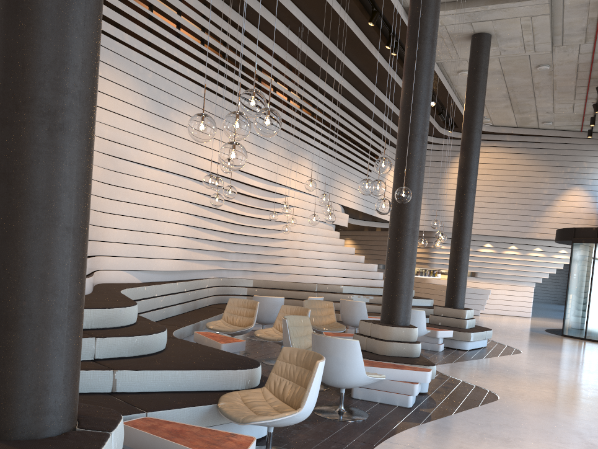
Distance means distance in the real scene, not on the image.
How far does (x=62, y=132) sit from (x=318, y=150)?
10.9 metres

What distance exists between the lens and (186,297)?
29.1 ft

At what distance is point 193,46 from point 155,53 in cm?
112

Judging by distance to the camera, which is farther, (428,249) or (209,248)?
(428,249)

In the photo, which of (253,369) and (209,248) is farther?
(209,248)

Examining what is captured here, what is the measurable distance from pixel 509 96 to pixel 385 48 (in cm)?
486

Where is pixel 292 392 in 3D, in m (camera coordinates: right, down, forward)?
(-0.05, 1.23, 3.90)

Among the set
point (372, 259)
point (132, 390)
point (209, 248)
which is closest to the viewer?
point (132, 390)

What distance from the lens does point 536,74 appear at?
13303mm

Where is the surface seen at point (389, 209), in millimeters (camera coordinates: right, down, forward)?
(912, -142, 5576)

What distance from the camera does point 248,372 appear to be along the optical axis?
164 inches

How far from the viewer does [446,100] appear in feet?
49.6

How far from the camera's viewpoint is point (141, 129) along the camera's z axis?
7.47m

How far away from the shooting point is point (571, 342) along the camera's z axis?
1270 centimetres

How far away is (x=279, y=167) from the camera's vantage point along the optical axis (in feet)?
36.2

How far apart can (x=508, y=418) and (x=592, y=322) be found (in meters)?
9.40

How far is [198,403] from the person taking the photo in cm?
369

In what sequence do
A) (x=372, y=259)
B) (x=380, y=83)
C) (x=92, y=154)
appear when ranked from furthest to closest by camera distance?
(x=372, y=259), (x=380, y=83), (x=92, y=154)

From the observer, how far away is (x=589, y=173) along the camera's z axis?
1775 centimetres

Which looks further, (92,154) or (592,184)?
(592,184)

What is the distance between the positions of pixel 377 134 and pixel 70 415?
1515 centimetres

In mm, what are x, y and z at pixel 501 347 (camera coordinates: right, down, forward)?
(4025, 2444, 10732)

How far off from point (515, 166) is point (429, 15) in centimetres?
1261
